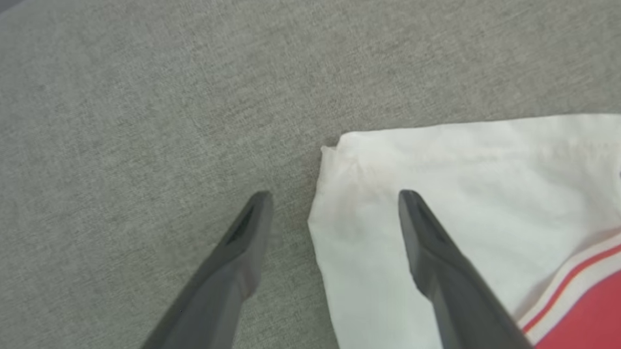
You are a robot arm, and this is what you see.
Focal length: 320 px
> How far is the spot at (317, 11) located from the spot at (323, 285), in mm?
Approx. 121 millimetres
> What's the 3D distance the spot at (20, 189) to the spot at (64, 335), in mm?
Approx. 71 millimetres
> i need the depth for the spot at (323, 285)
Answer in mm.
Approx. 139 millimetres
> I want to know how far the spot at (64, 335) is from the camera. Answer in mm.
Approx. 147 millimetres
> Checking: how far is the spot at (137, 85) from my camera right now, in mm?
Approx. 145 millimetres
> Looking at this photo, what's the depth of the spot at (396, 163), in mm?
Approx. 138 millimetres
